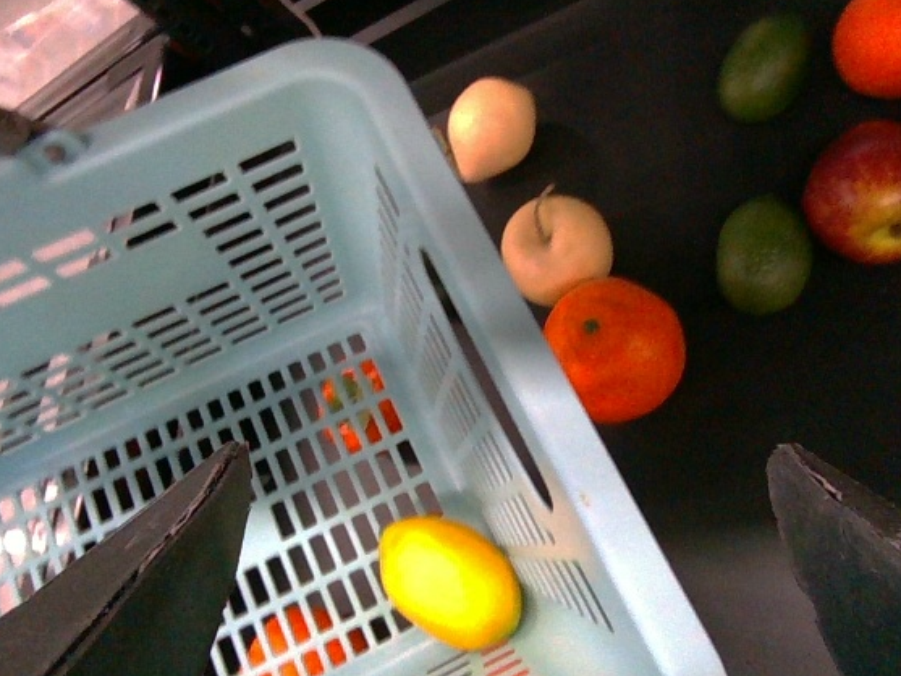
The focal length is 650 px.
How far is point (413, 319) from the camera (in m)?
0.30
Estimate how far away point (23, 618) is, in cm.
6.4
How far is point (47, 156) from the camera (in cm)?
20.9
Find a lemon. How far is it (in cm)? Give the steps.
Location: (447, 578)
Endpoints: (382, 532), (515, 627)
Span in pixels = sqrt((515 - 382)^2 + (627 - 532)^2) = 163 px
Physical span ≈ 8.7 cm
Distance from the camera = focal length * physical span / span in pixels = 650 * 8.7 / 163 = 34.7 cm
